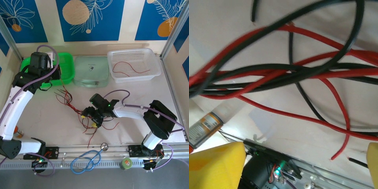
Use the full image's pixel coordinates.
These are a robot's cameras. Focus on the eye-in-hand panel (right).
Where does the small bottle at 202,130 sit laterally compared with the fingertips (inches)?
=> Left 10.3 inches
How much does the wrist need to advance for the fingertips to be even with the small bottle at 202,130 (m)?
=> 0.236 meters
